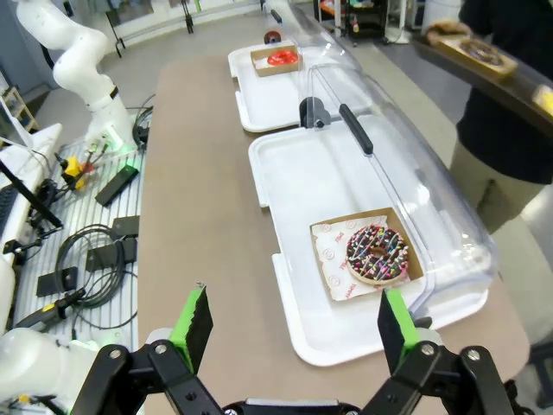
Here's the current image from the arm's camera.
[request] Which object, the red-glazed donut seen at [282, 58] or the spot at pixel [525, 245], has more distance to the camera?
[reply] It would be the spot at pixel [525, 245].
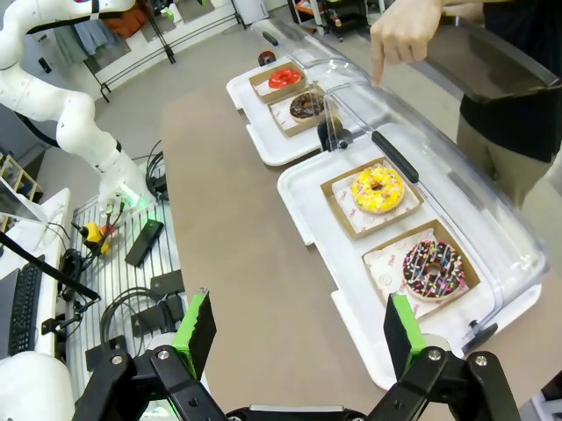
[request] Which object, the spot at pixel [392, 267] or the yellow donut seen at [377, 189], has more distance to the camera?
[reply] It would be the yellow donut seen at [377, 189].
